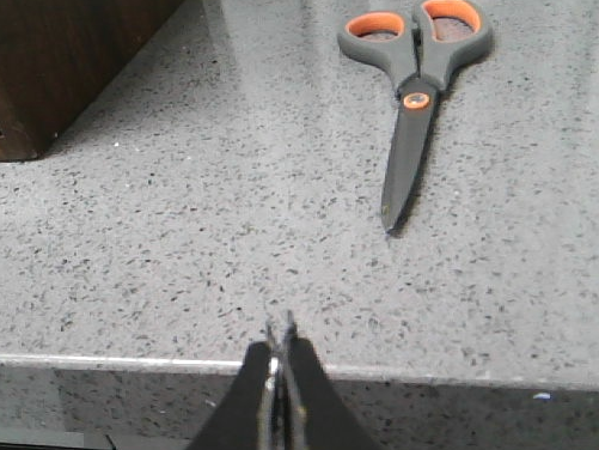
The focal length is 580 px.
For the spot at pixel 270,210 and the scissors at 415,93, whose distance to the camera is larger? the scissors at 415,93
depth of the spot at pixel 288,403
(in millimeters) 92 millimeters
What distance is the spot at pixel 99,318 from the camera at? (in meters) 0.191 meters
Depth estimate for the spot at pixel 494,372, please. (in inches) 6.2 inches
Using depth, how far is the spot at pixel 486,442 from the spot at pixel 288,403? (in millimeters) 101 millimeters
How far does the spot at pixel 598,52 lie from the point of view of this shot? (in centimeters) 29.0 centimeters
